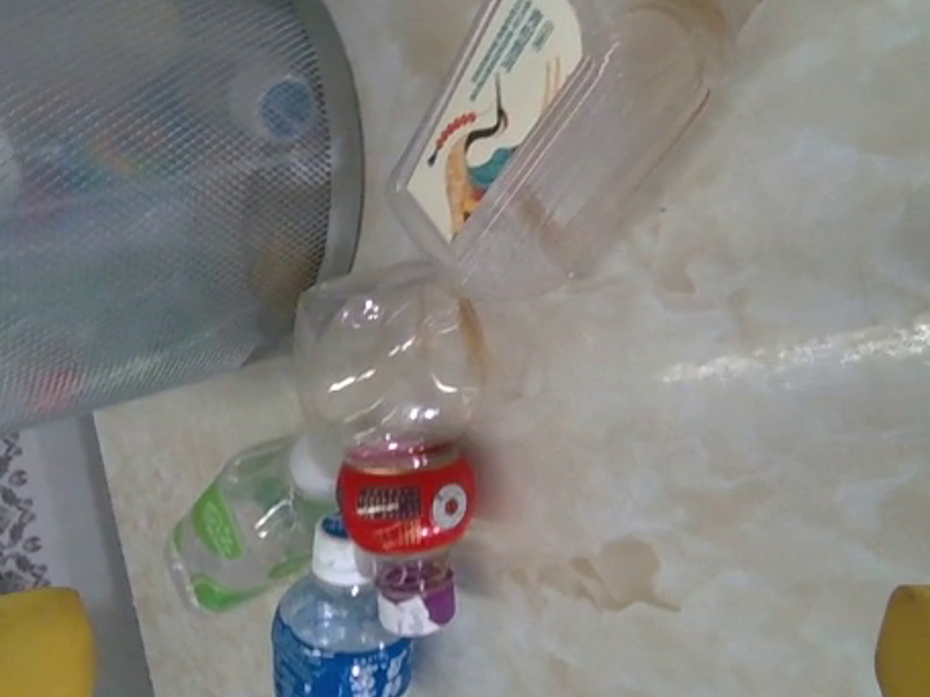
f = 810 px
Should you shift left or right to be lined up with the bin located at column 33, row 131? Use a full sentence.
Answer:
The lateral correction needed for the bin located at column 33, row 131 is to the left.
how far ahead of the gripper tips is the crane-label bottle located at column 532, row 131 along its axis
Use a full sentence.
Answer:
Along where the gripper points, the separation between its tips and the crane-label bottle located at column 532, row 131 is 146 mm.
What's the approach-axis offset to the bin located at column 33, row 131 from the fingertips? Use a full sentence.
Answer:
Measured along the approach axis, the fingertips are short of the bin located at column 33, row 131 by 195 mm.
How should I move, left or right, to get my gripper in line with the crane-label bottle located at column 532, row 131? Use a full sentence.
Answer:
To bring the tool in line with the crane-label bottle located at column 532, row 131, nudge it right.
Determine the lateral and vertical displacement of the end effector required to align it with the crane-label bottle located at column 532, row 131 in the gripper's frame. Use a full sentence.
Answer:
Aligning the claw with the crane-label bottle located at column 532, row 131 in the end effector's frame takes 14 mm to the right and 25 mm up.
